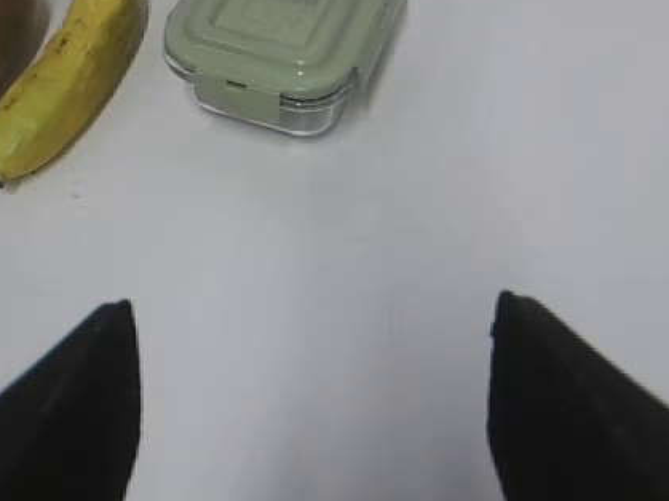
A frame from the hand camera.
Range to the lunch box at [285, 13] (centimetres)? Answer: 39.7 centimeters
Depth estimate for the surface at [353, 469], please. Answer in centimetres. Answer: 34.0 centimeters
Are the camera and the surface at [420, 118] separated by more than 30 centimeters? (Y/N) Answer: Y
